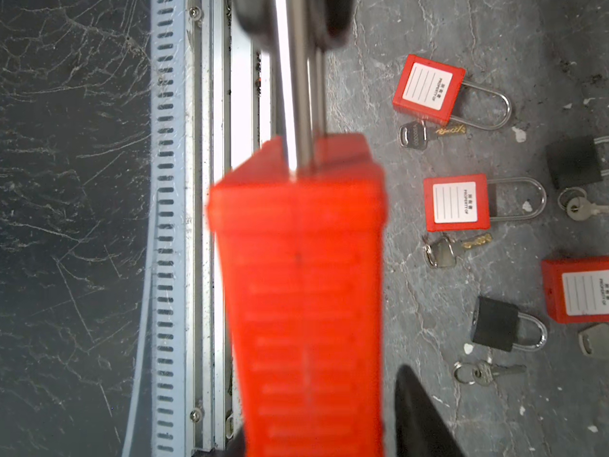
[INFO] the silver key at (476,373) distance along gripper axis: 10 cm
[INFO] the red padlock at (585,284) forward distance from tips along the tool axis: 11 cm
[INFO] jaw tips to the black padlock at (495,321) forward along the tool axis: 11 cm
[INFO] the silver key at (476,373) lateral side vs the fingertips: right
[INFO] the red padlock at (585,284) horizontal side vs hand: right
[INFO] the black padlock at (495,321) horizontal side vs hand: right
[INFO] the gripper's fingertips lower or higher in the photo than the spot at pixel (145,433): higher
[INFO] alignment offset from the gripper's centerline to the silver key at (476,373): 10 cm right / 14 cm down
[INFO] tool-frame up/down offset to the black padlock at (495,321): 10 cm down
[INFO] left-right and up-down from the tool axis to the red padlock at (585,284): 17 cm right / 6 cm down
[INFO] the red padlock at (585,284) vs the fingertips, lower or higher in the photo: higher
